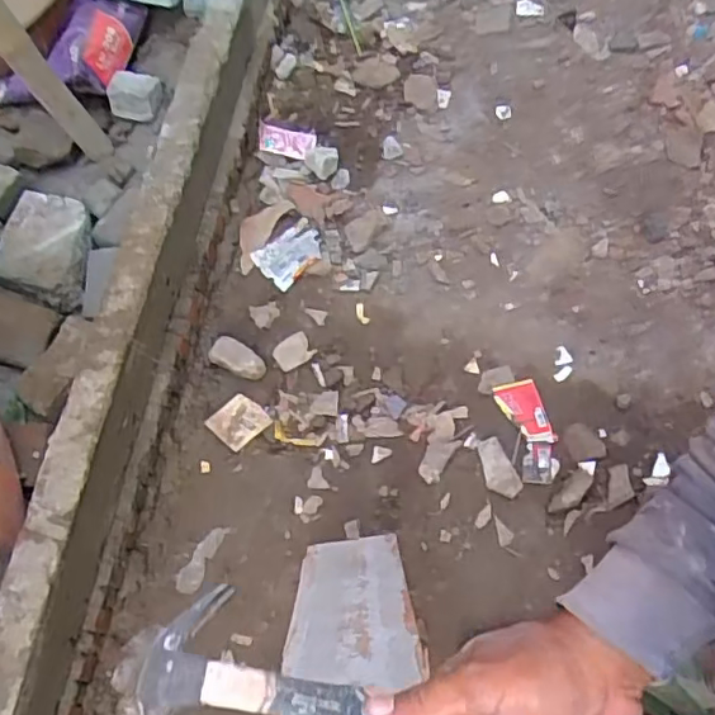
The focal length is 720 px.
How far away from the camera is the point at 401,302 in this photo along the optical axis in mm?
1572

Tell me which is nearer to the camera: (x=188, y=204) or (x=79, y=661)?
(x=79, y=661)

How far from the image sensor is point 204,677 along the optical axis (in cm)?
44.4

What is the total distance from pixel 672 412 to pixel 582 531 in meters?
0.324

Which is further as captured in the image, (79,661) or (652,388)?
(652,388)

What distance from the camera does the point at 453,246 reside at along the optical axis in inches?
64.35

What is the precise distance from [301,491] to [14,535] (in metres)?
0.517

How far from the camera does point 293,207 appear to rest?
5.426 ft

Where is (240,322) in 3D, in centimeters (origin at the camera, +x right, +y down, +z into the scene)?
(-25.4, -7.5, 154.8)

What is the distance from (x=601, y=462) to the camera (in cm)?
141.4

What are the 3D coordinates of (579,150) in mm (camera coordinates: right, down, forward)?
(544, -507, 1749)

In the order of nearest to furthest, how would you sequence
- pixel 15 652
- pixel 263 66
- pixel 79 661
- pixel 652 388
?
pixel 15 652 < pixel 79 661 < pixel 652 388 < pixel 263 66

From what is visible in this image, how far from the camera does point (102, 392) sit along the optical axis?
45.42 inches

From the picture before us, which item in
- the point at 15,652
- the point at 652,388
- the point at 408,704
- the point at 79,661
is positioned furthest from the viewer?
the point at 652,388

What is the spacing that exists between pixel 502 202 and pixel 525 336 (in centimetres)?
35.0

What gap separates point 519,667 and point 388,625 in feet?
1.863

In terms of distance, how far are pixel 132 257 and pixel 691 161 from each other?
1.354 m

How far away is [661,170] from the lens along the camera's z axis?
1.743 meters

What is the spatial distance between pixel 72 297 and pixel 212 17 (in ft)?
2.066

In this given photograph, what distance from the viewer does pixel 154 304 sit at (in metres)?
1.316

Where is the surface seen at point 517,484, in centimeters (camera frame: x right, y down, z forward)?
(31.3, 24.8, 139.4)

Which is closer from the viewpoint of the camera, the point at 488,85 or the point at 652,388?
the point at 652,388

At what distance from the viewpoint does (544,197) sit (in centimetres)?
169.2
